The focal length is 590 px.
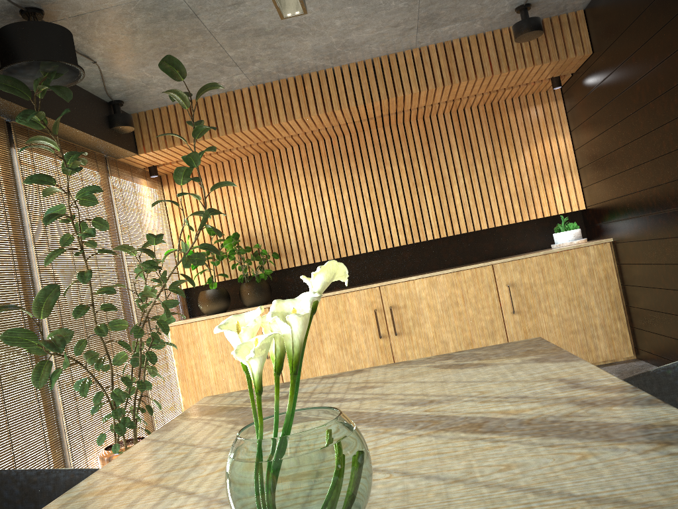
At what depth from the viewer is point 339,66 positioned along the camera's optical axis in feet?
19.3

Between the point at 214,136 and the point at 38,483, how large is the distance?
416 centimetres

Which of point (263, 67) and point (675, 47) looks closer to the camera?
point (675, 47)

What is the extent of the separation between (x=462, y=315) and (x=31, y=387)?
4084mm

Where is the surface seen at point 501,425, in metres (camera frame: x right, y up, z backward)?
(0.46, -0.49, -1.68)

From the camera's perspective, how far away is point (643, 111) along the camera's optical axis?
4852 millimetres

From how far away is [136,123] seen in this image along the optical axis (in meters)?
6.10

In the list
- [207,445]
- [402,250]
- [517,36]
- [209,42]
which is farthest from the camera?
[402,250]

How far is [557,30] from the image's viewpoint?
18.6 feet

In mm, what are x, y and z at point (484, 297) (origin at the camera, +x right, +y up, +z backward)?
(1548, -460, -6224)

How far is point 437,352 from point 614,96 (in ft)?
9.92

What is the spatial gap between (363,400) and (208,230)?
16.1 ft

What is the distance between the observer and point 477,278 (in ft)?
20.5

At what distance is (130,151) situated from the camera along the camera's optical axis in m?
5.94

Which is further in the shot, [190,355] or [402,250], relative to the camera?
[402,250]

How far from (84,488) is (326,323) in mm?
4569

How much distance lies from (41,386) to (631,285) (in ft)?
17.4

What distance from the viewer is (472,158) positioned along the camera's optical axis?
6.86 meters

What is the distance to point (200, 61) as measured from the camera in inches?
201

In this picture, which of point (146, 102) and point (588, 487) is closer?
point (588, 487)

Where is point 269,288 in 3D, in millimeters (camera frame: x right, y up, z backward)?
(-795, -392, -6743)

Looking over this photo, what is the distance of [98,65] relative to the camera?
15.8 feet

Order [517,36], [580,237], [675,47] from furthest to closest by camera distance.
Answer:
[580,237], [517,36], [675,47]
